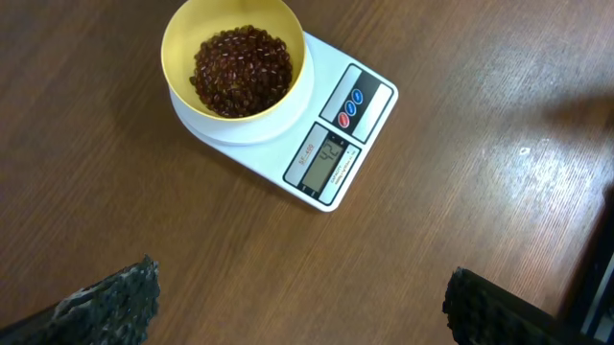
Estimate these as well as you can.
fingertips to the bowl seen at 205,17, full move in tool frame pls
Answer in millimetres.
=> left 92 millimetres, then up 75 millimetres, then forward 243 millimetres
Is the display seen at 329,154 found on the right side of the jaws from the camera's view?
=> yes
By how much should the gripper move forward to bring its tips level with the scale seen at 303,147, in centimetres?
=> 22.0 centimetres
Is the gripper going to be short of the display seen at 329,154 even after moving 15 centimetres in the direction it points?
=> yes
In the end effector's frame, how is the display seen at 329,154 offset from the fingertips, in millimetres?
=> right 22 millimetres, then down 49 millimetres, then forward 219 millimetres
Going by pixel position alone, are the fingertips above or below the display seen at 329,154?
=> below
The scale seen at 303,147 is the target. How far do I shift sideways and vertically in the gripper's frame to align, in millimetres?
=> left 4 millimetres, then down 41 millimetres
